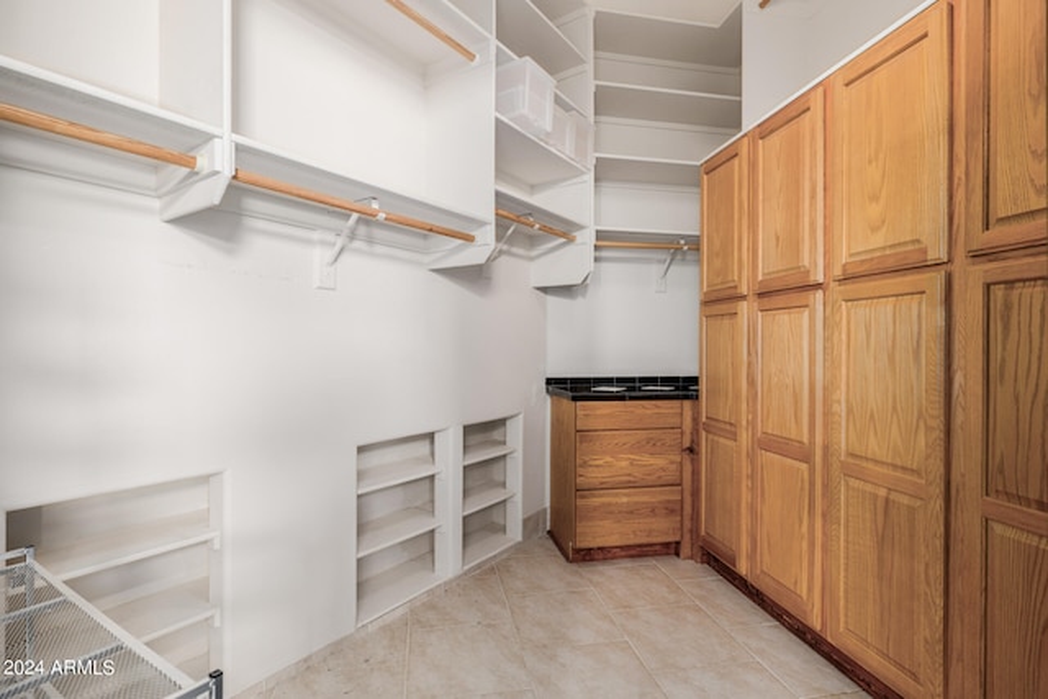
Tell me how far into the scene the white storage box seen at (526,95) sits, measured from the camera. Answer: 2.67 m
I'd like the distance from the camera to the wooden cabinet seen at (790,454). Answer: 2.48 m
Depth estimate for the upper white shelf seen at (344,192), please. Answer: 2.16 m
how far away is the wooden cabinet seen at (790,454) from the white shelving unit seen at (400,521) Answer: 1.75 m
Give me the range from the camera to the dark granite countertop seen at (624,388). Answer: 3.76 m
